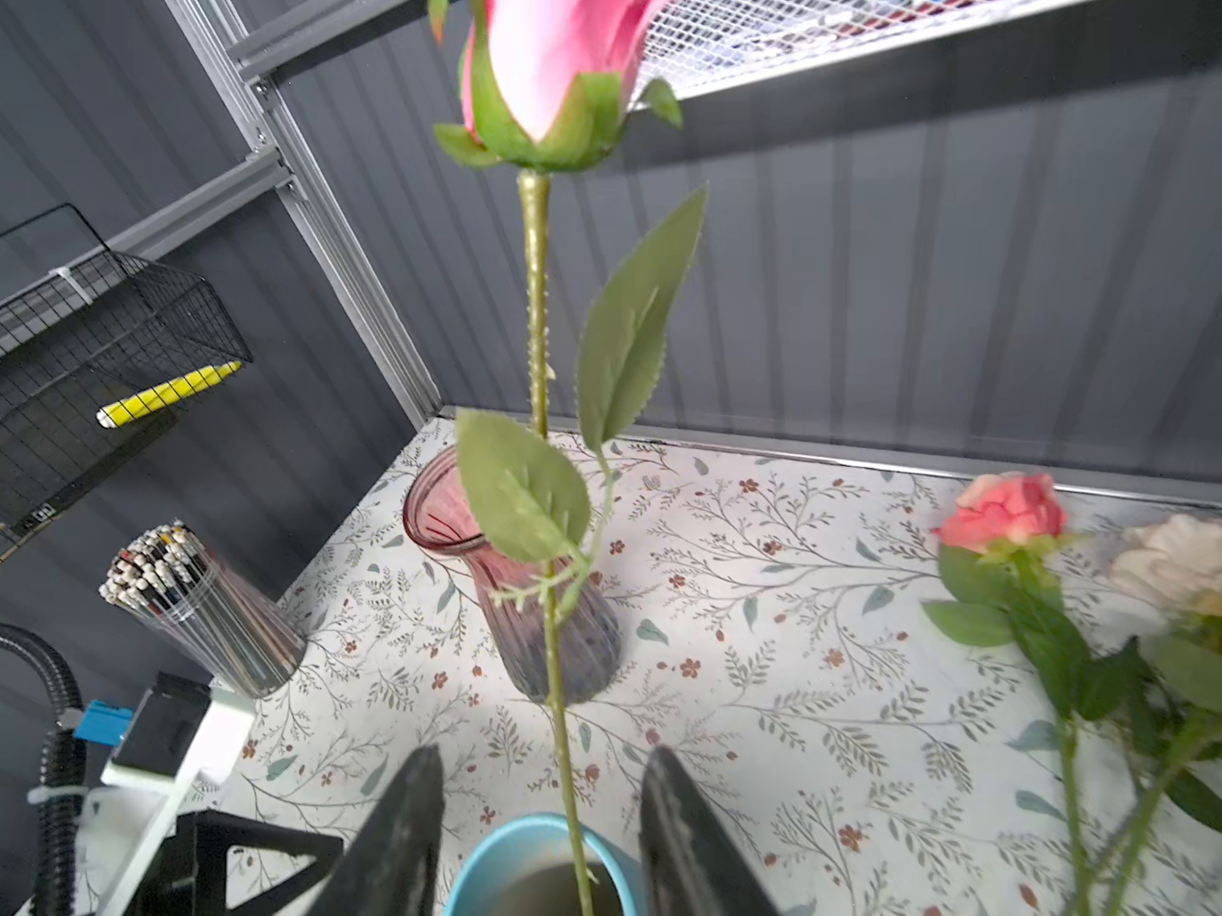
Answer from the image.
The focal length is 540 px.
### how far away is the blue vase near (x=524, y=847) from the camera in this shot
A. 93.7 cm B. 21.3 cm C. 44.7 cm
B

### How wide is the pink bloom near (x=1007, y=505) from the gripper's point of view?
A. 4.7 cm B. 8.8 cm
A

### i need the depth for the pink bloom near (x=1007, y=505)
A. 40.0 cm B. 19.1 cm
A

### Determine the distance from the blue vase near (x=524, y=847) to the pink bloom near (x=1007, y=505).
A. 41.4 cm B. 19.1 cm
A

